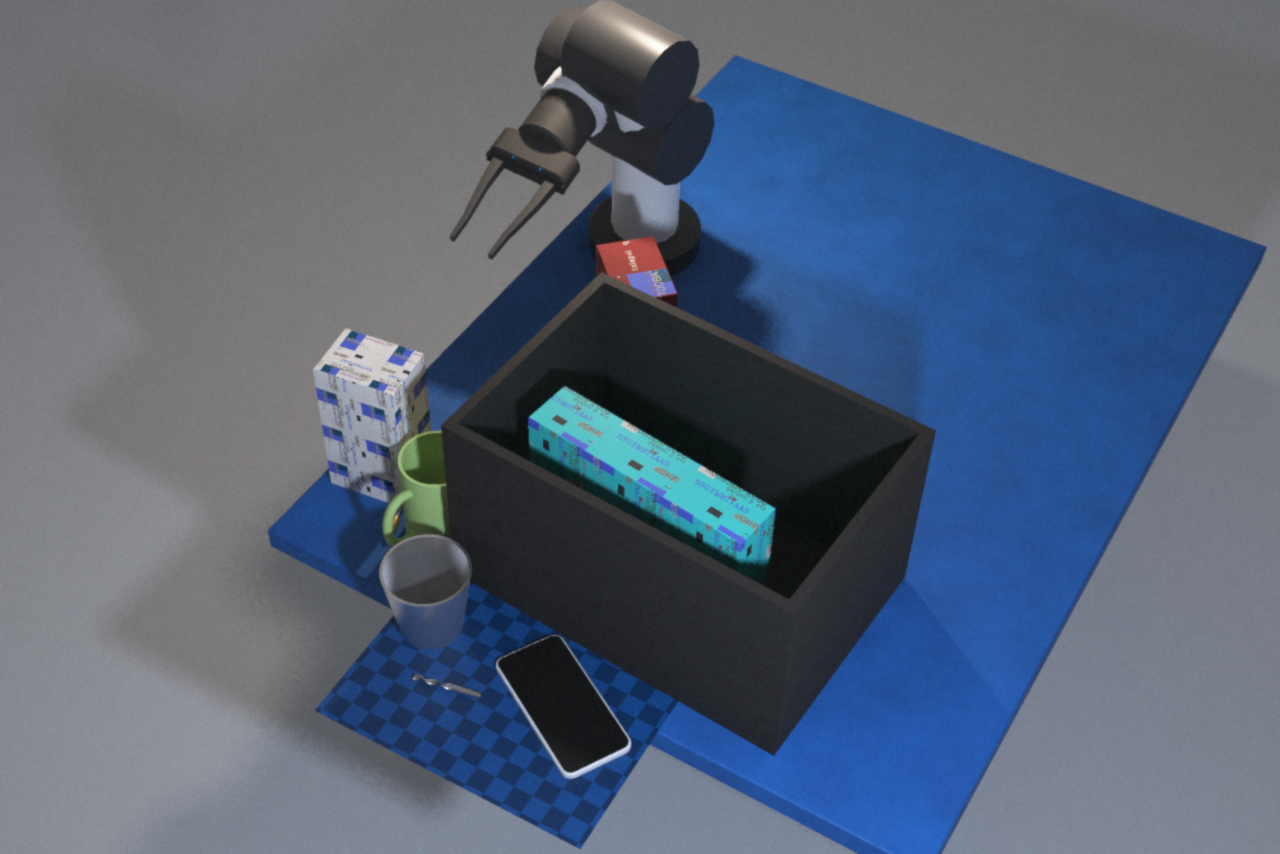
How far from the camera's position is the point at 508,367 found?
1671mm

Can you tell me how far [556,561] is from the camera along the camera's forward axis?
5.406 feet

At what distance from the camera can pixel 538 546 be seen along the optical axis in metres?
1.65

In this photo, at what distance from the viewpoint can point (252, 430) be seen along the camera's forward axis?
2.78 meters

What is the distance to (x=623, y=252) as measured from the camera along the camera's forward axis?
185.4 cm

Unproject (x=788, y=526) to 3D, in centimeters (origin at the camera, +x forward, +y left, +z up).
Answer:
(182.6, -15.5, -10.4)

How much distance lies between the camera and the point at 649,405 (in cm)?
183.9

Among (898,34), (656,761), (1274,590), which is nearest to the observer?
(656,761)

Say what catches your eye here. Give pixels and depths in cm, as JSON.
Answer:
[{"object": "phone", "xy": [563, 706], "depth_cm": 166.0}]

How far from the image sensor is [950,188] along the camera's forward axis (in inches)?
87.37

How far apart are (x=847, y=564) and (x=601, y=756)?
0.29 m

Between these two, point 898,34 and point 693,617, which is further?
point 898,34

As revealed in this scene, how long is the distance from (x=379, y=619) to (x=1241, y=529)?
4.313 ft

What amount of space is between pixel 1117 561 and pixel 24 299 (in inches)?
72.79

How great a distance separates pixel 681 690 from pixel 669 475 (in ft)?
0.70

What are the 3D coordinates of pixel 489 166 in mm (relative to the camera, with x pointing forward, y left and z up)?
(1893, 163, 282)

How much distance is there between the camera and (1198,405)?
2.86m

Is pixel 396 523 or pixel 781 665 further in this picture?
pixel 396 523
